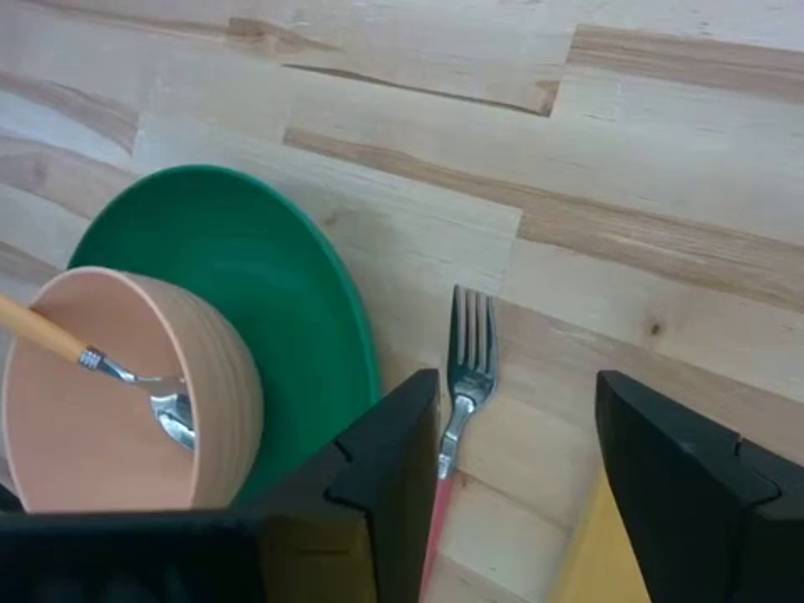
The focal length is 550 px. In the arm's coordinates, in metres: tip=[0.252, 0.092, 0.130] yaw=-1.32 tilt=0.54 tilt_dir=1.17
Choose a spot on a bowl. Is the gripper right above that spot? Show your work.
Bowl: at (97, 461)
Where the gripper would land: (645, 333)
Error right in the image ≈ -0.308 m
Error up in the image ≈ -0.087 m
Image right, in the arm's axes = (cos(yaw), sin(yaw)) = (cos(-1.32), sin(-1.32)) = (0.248, -0.969)
Image up, in the arm's axes = (-sin(yaw), cos(yaw)) = (0.969, 0.248)
Move = error right * image right + error up * image up = -0.308 * (0.248, -0.969) + (-0.087) * (0.969, 0.248) = (-0.161, 0.277) m
Goal = tip + move = (0.252, 0.092) + (-0.161, 0.277) = (0.091, 0.369) m
Distance to move = sqrt((-0.161)^2 + 0.277^2) = 0.320 m
Lined up (within 0.02 m)? 0.320 >= 0.02, so no
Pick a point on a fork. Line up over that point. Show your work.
Fork: at (473, 325)
Where the gripper would land: (645, 333)
Error right in the image ≈ -0.081 m
Error up in the image ≈ 0.000 m
Image right, in the arm's axes = (cos(yaw), sin(yaw)) = (cos(-1.32), sin(-1.32)) = (0.248, -0.969)
Image up, in the arm's axes = (-sin(yaw), cos(yaw)) = (0.969, 0.248)
Move = error right * image right + error up * image up = -0.081 * (0.248, -0.969) + 0.000 * (0.969, 0.248) = (-0.020, 0.078) m
Goal = tip + move = (0.252, 0.092) + (-0.020, 0.078) = (0.232, 0.170) m
Distance to move = sqrt((-0.020)^2 + 0.078^2) = 0.081 m
Lined up before moving (within 0.02 m)? 0.081 >= 0.02, so no
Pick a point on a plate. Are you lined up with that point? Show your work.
Plate: at (201, 228)
Where the gripper would land: (645, 333)
Error right in the image ≈ -0.254 m
Error up in the image ≈ 0.053 m
Image right, in the arm's axes = (cos(yaw), sin(yaw)) = (cos(-1.32), sin(-1.32)) = (0.248, -0.969)
Image up, in the arm's axes = (-sin(yaw), cos(yaw)) = (0.969, 0.248)
Move = error right * image right + error up * image up = -0.254 * (0.248, -0.969) + 0.053 * (0.969, 0.248) = (-0.012, 0.259) m
Goal = tip + move = (0.252, 0.092) + (-0.012, 0.259) = (0.240, 0.351) m
Distance to move = sqrt((-0.012)^2 + 0.259^2) = 0.259 m
Lined up (within 0.02 m)? 0.259 >= 0.02, so no
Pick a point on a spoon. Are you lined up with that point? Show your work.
Spoon: at (10, 315)
Where the gripper would land: (645, 333)
Error right in the image ≈ -0.303 m
Error up in the image ≈ 0.003 m
Image right, in the arm's axes = (cos(yaw), sin(yaw)) = (cos(-1.32), sin(-1.32)) = (0.248, -0.969)
Image up, in the arm's axes = (-sin(yaw), cos(yaw)) = (0.969, 0.248)
Move = error right * image right + error up * image up = -0.303 * (0.248, -0.969) + 0.003 * (0.969, 0.248) = (-0.072, 0.294) m
Goal = tip + move = (0.252, 0.092) + (-0.072, 0.294) = (0.180, 0.386) m
Distance to move = sqrt((-0.072)^2 + 0.294^2) = 0.303 m
Lined up (within 0.02 m)? 0.303 >= 0.02, so no
